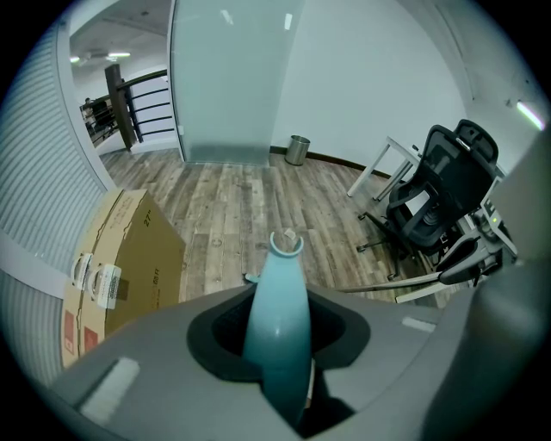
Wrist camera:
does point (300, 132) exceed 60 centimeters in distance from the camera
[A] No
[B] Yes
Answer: B
